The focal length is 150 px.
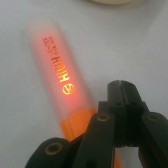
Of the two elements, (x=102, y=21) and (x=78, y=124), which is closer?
(x=78, y=124)

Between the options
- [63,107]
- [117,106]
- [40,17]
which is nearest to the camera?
[117,106]

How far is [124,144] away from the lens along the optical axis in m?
0.07

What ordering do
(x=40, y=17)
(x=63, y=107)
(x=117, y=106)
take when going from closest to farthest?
(x=117, y=106), (x=63, y=107), (x=40, y=17)

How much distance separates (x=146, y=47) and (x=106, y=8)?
0.186ft

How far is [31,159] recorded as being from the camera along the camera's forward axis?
55 millimetres

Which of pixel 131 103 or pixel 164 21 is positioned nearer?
pixel 131 103

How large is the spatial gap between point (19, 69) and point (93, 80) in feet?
0.18

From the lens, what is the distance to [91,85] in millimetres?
118

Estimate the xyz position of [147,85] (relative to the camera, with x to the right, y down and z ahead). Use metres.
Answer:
(0.053, 0.001, 0.122)

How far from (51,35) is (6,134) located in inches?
2.95

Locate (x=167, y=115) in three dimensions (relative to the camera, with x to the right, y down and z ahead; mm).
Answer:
(66, 25, 112)

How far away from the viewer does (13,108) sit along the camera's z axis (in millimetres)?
109

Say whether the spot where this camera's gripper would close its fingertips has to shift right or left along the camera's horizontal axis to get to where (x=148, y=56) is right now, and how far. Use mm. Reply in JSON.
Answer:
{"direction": "right", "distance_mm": 34}

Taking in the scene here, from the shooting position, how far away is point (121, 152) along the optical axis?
0.331 ft

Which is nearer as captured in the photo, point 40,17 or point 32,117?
point 32,117

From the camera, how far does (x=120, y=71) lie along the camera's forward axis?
0.12 metres

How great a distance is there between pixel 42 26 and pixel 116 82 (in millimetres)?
85

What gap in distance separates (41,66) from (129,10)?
108 millimetres

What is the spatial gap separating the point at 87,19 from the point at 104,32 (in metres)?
0.02

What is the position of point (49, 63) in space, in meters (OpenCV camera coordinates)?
(-0.024, -0.014, 0.110)

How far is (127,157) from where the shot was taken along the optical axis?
100mm

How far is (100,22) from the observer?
0.14 metres

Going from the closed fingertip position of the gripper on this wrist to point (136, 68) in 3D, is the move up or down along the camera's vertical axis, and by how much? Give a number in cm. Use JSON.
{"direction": "up", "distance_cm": 2.1}

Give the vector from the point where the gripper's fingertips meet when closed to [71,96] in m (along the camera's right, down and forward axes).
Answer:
(-0.033, 0.001, -0.010)

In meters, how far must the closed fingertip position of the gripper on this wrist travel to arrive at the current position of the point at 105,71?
0.02

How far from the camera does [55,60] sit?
0.362ft
